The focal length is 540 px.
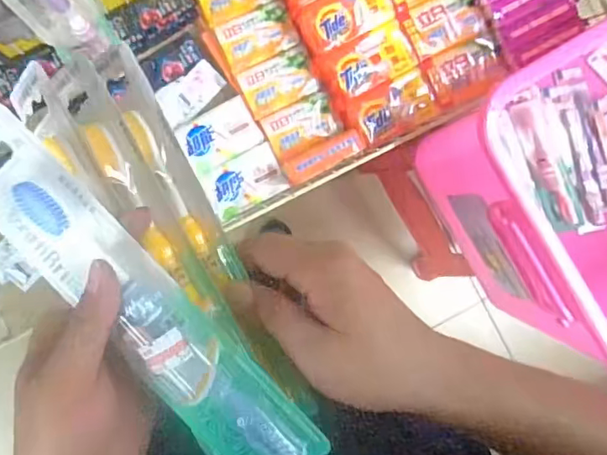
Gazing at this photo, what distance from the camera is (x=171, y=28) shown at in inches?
26.86

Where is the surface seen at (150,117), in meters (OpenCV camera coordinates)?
(-0.088, -0.063, 0.297)

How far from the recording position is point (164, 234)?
0.947 ft

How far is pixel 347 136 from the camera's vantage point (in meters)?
0.705

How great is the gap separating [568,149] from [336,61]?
43.9 cm

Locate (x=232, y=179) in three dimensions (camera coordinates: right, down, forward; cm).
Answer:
(-9.6, -6.4, 70.3)

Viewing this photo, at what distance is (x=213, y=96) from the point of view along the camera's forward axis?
0.717 meters

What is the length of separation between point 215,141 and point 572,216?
580 millimetres

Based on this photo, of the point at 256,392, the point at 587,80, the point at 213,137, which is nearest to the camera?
the point at 256,392

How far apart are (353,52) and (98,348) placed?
541 mm

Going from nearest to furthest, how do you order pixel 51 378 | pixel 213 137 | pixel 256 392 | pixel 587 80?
pixel 51 378 < pixel 256 392 < pixel 213 137 < pixel 587 80

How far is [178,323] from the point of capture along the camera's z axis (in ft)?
0.835

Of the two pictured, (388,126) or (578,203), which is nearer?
(388,126)

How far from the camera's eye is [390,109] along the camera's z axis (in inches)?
27.81

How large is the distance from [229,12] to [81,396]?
1.841ft

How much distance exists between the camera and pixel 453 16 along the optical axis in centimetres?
71.3

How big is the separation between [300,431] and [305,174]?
456 millimetres

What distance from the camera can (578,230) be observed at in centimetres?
91.2

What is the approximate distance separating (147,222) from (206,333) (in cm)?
6.9

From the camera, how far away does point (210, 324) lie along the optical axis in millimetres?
272

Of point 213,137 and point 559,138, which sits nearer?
point 213,137

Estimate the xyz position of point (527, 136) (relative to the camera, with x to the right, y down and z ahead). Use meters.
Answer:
(0.340, -0.144, 0.884)

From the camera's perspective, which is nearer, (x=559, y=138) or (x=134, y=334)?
(x=134, y=334)
